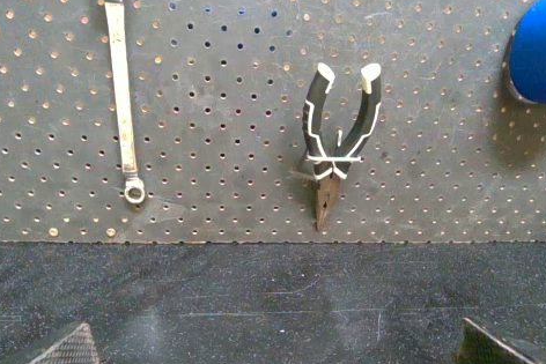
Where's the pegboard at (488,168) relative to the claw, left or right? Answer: right
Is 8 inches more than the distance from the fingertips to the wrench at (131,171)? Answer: no
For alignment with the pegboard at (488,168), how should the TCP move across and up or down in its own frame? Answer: 0.203 meters to the right / 0.058 meters down
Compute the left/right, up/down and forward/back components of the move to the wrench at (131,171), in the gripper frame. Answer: 0.135 meters to the left / 0.047 meters down / 0.233 meters forward
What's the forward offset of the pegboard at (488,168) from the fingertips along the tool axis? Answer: 0.291 meters
